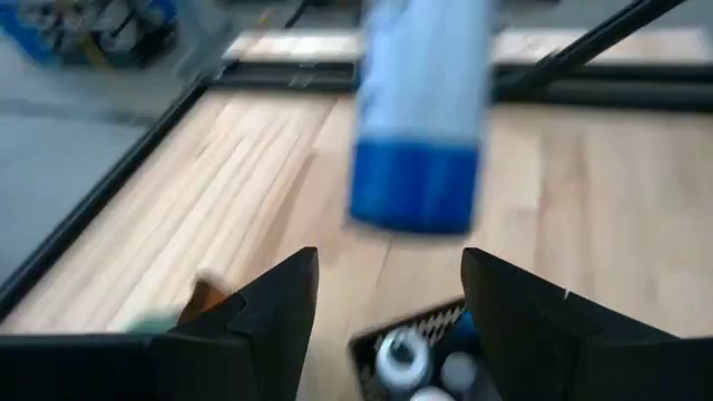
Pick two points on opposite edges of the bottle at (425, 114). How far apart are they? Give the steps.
True size: about 2.9 cm
Edge pixels: (358, 109), (483, 119)
Size in pixels = sqrt((483 - 358)^2 + (119 - 109)^2) = 125 px
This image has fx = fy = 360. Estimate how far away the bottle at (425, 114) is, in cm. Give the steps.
Depth = focal length * true size / size in pixels = 360 * 2.9 / 125 = 8.4 cm
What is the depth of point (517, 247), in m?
0.341
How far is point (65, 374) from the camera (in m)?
0.035
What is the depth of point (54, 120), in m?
2.370
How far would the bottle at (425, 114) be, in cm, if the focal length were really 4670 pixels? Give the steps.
Depth = focal length * true size / size in pixels = 4670 * 2.9 / 125 = 108.3 cm
